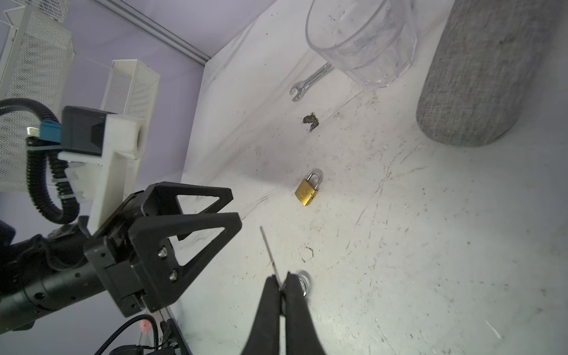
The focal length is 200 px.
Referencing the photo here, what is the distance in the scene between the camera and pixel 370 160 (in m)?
0.215

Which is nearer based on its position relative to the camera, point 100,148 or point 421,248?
point 100,148

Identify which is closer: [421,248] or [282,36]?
[421,248]

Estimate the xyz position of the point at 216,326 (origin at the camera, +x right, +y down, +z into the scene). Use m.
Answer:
(-0.117, 0.263, 0.362)

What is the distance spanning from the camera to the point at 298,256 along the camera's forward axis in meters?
0.259

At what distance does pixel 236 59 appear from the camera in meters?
0.518

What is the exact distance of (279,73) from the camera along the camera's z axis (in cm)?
36.8

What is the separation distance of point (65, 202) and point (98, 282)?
0.213 feet

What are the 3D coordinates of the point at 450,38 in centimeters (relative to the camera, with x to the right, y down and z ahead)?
(13.0, -9.5, 15.2)

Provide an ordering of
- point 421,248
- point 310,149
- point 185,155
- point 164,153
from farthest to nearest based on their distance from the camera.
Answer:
1. point 185,155
2. point 164,153
3. point 310,149
4. point 421,248

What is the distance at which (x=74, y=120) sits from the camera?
0.455ft

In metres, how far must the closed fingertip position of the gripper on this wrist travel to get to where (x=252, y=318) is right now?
0.260

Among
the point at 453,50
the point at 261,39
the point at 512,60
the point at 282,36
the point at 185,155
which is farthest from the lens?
the point at 185,155

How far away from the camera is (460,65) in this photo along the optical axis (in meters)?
0.145

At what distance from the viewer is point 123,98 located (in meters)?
0.562

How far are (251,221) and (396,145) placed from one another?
0.805ft

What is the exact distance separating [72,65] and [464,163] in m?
0.798

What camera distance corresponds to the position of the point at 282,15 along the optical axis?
0.397 m

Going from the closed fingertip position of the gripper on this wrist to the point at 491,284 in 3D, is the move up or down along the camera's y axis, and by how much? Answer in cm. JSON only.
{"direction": "down", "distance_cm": 2.3}

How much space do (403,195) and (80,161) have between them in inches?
10.44

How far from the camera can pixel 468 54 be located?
0.142m

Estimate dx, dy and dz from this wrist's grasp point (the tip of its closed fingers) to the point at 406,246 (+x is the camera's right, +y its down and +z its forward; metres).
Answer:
(0.114, 0.012, 0.084)

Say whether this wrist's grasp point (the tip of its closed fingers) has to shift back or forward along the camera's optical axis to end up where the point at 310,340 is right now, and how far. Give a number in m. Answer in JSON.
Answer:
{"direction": "back", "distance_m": 0.035}

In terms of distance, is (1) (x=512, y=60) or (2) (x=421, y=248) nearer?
(1) (x=512, y=60)

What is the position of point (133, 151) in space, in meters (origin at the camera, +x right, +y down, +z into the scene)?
(-0.115, -0.015, 0.155)

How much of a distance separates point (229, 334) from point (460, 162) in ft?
1.265

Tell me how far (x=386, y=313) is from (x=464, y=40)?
21.5 centimetres
